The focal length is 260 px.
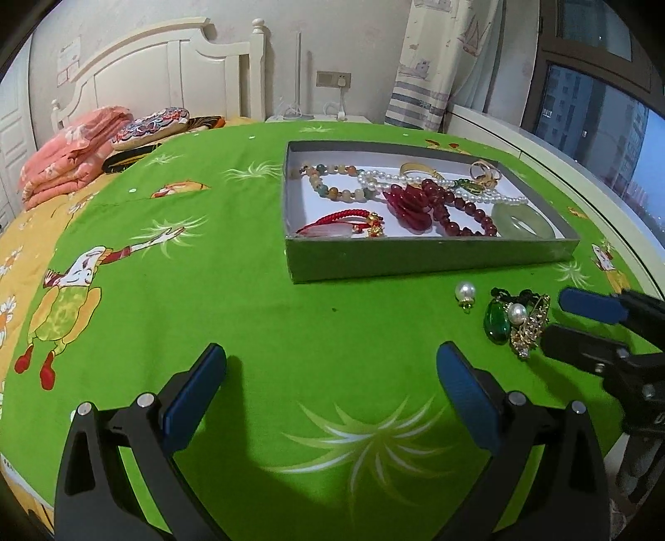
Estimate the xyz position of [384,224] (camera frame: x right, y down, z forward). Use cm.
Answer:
(4.0, -3.8, 19.3)

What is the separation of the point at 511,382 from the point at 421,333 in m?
0.064

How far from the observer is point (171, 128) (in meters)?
0.739

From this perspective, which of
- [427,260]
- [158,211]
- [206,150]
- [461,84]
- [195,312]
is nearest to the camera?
[195,312]

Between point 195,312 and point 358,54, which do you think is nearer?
point 195,312

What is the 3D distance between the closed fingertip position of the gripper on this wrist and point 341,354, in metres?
0.011

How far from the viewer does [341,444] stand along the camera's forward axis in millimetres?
91

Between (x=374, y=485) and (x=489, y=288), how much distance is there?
0.145 metres

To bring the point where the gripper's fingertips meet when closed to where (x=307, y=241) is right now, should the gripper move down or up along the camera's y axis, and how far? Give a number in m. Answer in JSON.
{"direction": "up", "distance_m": 0.051}

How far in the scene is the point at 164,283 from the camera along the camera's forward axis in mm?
144

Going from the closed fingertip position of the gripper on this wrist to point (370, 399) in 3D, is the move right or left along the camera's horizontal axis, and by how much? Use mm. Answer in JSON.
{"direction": "right", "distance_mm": 18}

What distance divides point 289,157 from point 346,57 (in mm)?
1211

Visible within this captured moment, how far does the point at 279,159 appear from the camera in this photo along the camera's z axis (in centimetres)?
28.5

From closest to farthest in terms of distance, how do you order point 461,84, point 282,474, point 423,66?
point 282,474, point 461,84, point 423,66

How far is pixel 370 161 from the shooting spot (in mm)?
268

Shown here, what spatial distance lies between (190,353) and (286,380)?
0.174ft

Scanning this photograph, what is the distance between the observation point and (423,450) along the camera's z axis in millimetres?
88

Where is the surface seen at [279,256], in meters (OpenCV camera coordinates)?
(-0.035, -0.011, 0.166)

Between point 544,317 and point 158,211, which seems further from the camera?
point 158,211

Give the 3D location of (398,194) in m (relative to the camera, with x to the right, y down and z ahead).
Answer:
(0.051, -0.061, 0.187)

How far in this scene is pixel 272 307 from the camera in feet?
0.455

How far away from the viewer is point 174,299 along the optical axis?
5.38 inches

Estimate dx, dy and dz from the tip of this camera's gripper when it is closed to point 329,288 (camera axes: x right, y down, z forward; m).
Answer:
(-0.001, -0.026, 0.020)

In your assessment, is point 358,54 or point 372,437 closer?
point 372,437

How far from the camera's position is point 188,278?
0.149 meters

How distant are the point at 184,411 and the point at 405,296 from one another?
12.9 centimetres
